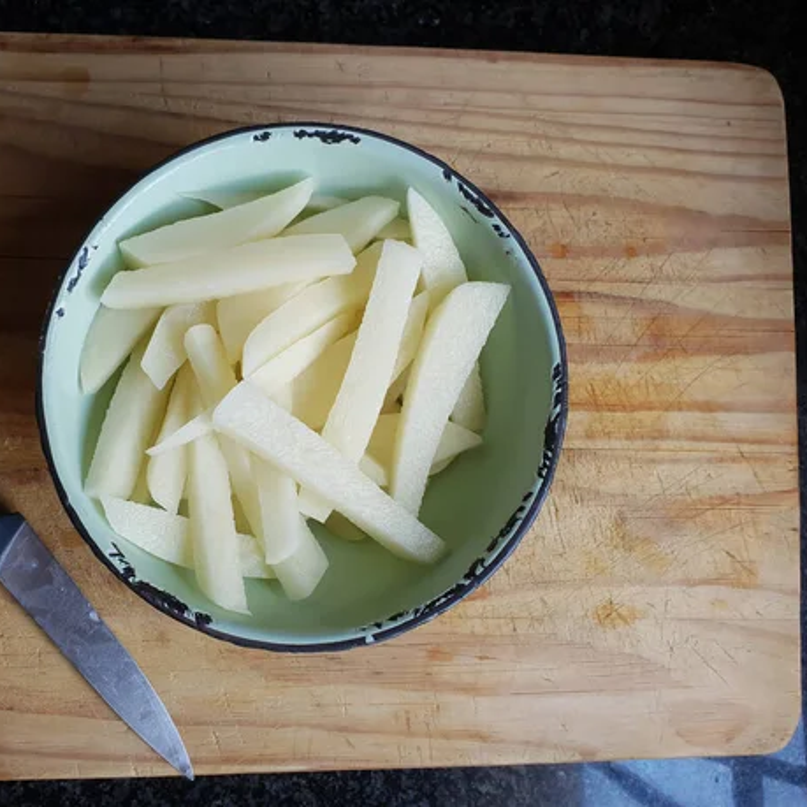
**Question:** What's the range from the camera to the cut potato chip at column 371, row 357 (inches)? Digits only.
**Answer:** 20.2

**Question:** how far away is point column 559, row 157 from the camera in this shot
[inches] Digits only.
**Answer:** 23.9

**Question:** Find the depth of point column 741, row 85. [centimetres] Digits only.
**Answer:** 61.6

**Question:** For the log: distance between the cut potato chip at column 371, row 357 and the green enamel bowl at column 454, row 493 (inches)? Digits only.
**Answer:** 2.9

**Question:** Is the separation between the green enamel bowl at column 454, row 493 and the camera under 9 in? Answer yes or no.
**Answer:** No

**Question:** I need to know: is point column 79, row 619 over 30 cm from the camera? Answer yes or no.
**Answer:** Yes

